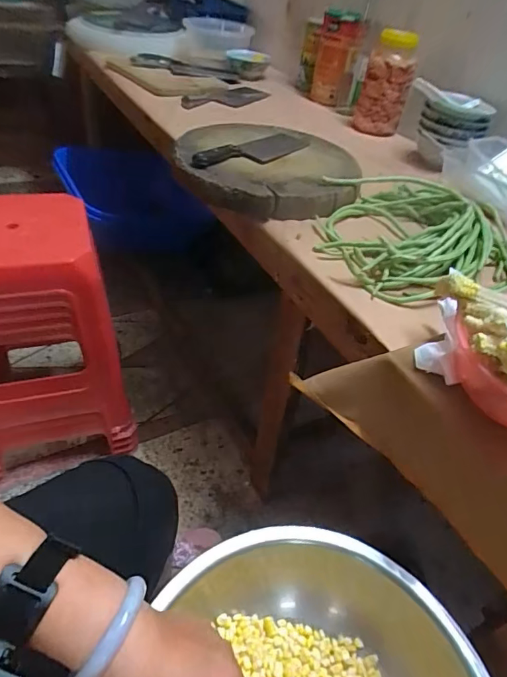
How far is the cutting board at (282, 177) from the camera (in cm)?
87.4
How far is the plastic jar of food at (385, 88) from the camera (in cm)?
114.8
